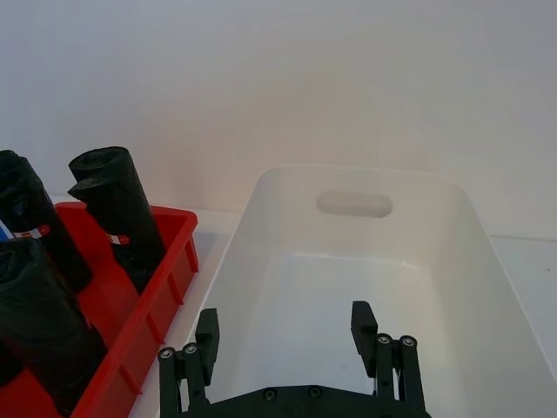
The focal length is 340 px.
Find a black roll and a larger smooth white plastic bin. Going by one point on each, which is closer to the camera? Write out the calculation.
Black roll: at (28, 212), depth ~ 30.4 cm
Larger smooth white plastic bin: at (312, 250), depth ~ 40.2 cm
Depths: 30.4 < 40.2
Answer: black roll
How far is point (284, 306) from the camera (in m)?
0.349
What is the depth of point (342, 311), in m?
0.342
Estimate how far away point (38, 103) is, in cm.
43.7
